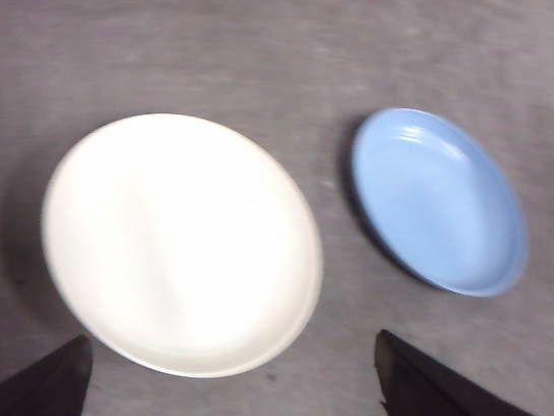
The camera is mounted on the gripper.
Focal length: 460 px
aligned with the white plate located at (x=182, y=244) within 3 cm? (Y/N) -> N
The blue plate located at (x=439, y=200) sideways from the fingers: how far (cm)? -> right: 21.0
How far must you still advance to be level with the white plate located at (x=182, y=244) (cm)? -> 22.6
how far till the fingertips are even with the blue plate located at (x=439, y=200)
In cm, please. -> 35.8
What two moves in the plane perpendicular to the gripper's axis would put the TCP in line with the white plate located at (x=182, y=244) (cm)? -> left: 4.2 and down: 6.1
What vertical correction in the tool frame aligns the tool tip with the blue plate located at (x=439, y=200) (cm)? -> down: 6.5
